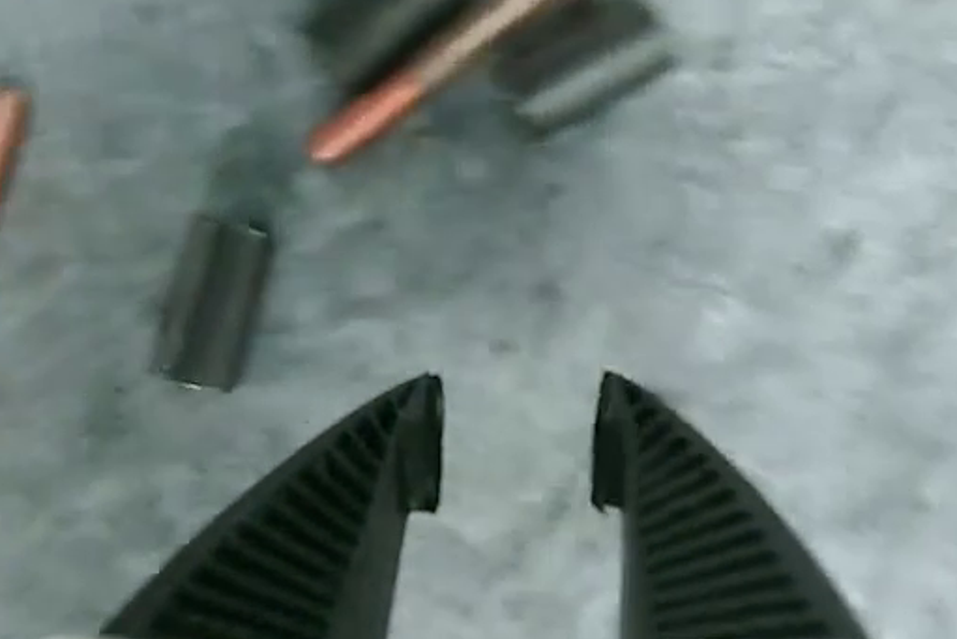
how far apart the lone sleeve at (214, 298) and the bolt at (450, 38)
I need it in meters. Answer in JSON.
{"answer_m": 0.073}
